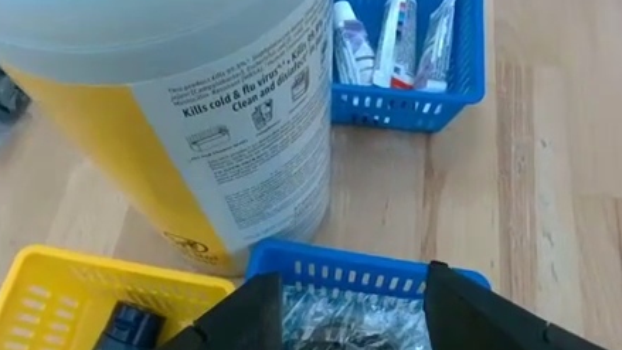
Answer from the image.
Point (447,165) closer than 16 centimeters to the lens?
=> no
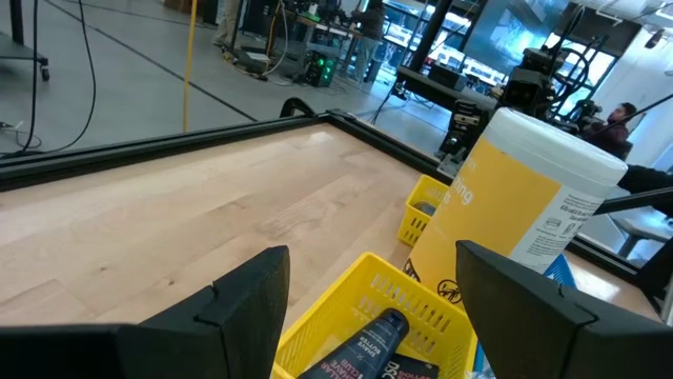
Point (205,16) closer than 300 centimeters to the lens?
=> no
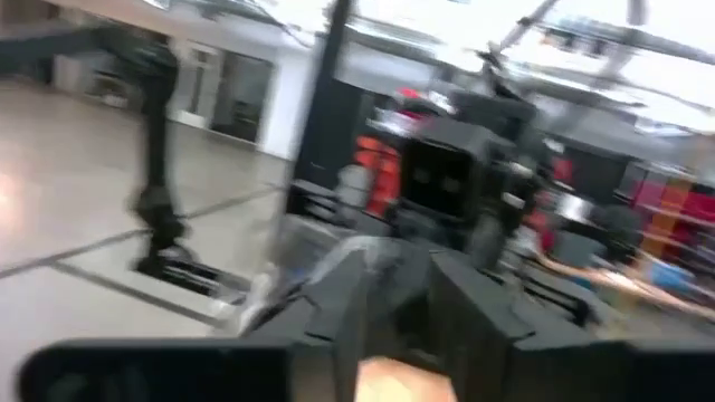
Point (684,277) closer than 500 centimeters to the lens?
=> yes
